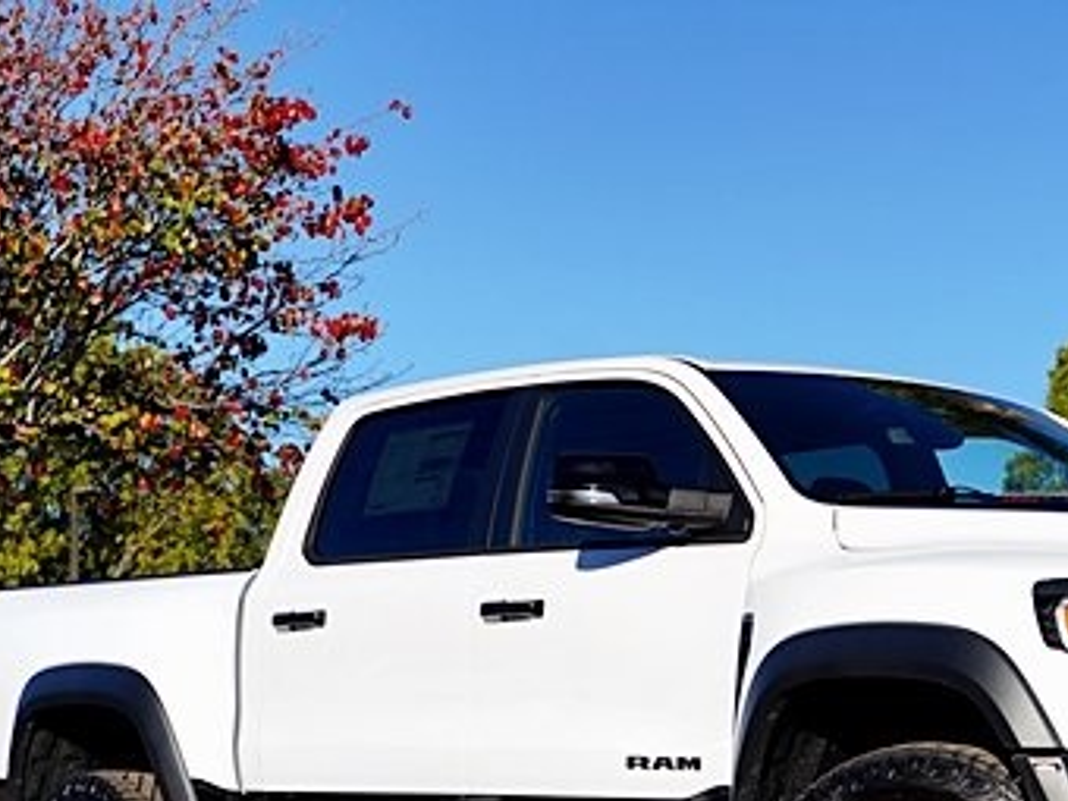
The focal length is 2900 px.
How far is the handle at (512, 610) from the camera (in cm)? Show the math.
Opposite edges: (479, 611), (544, 610)
Actual span: about 17.9 cm
Span in pixels = sqrt((544 - 479)^2 + (611 - 610)^2) = 65 px
Depth = focal length * actual span / span in pixels = 2900 * 17.9 / 65 = 798.6 cm
